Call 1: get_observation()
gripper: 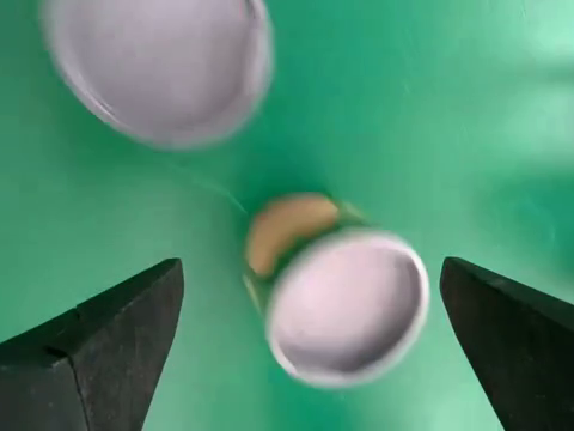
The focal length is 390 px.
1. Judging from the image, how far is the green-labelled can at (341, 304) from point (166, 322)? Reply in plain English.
They're about 80 millimetres apart.
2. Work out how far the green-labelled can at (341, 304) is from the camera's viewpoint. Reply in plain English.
Somewhere near 155 millimetres.
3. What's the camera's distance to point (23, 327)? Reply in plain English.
Depth: 172 millimetres.
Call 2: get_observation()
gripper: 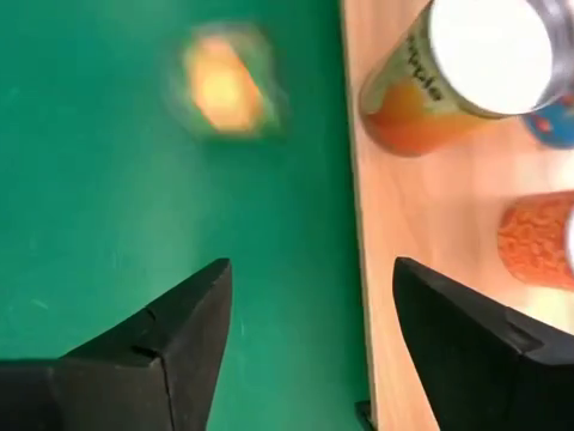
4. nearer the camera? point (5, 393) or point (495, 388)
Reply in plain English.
I'd say point (5, 393).
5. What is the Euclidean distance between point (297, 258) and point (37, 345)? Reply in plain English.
Looks like 193 millimetres.
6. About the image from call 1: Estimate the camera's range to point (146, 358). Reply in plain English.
Point (146, 358) sits about 83 millimetres away.
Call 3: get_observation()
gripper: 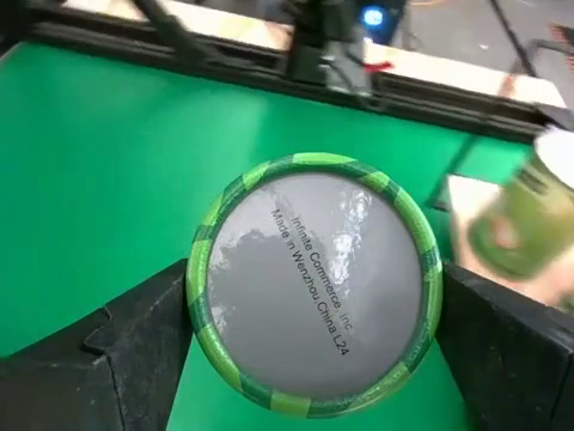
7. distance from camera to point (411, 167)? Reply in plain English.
About 444 millimetres from the camera.
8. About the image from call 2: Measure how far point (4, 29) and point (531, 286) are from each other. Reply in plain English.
It's about 413 millimetres.
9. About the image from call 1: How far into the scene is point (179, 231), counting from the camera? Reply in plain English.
Depth: 179 millimetres.
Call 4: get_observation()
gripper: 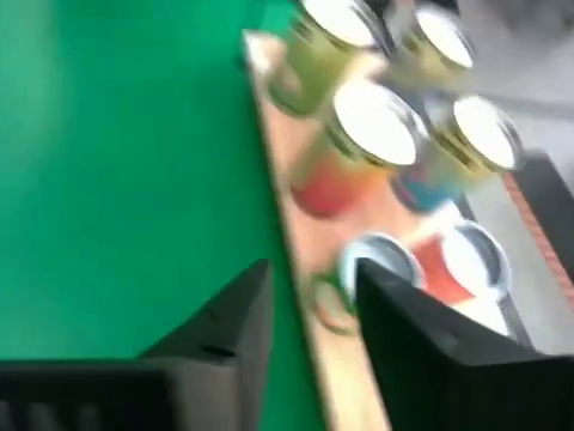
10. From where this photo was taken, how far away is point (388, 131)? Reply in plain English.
That's 274 millimetres.
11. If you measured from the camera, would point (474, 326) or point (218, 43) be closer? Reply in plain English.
Point (474, 326), it seems.
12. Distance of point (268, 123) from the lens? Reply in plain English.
Estimated at 369 millimetres.
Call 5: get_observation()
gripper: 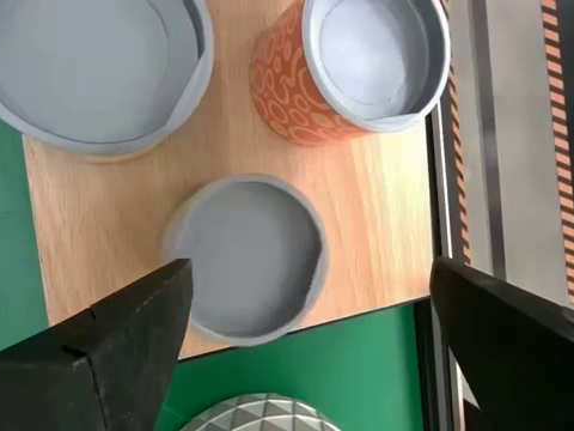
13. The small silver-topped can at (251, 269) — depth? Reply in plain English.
The depth is 152 millimetres.
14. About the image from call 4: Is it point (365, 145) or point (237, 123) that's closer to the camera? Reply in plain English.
Point (365, 145) is closer.
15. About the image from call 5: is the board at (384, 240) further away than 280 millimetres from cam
No.
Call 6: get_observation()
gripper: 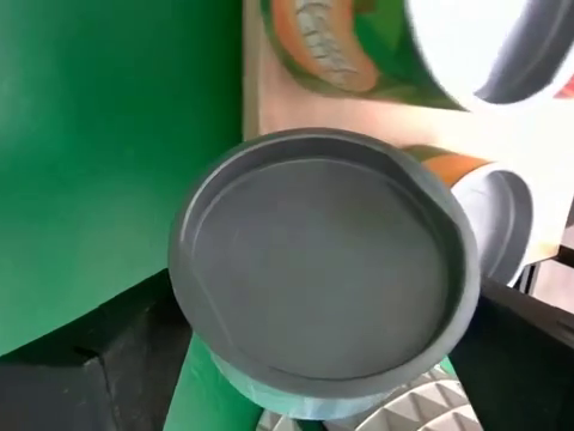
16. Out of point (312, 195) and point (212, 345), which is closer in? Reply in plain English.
Point (212, 345) is closer.
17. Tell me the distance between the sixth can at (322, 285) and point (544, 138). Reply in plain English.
My estimate is 177 millimetres.
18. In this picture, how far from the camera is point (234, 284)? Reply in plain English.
Approximately 85 millimetres.
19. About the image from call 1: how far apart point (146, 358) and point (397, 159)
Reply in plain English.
That's roughly 156 millimetres.
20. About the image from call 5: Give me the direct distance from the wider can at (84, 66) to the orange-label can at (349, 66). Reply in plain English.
They're about 84 millimetres apart.
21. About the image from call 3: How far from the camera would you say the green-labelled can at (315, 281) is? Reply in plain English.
92 millimetres or so.
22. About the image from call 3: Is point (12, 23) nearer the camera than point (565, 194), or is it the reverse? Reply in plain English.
Point (565, 194) is in front.
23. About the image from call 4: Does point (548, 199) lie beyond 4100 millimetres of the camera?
No.
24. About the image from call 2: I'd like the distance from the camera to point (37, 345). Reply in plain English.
Point (37, 345) sits about 268 millimetres away.
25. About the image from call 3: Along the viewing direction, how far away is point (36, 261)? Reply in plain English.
304 millimetres.
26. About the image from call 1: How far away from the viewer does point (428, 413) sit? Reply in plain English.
Approximately 263 millimetres.
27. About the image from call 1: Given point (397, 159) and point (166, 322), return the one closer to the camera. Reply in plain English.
Point (166, 322) is closer to the camera.
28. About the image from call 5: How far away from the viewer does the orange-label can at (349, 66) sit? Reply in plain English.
It's roughly 136 millimetres from the lens.
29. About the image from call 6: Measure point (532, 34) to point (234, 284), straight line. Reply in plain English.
Roughly 87 millimetres.
